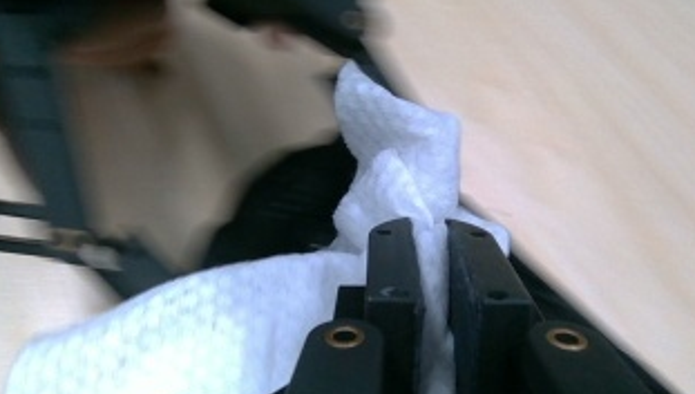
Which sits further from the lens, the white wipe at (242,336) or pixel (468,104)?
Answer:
pixel (468,104)
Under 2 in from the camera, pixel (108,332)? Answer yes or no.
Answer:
no
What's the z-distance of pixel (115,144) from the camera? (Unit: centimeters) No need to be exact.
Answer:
approx. 18 cm
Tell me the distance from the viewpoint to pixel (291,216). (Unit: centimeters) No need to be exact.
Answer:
approx. 12 cm
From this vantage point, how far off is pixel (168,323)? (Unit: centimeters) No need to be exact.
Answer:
approx. 9 cm
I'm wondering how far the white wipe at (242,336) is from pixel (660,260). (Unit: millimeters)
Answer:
approx. 145 mm
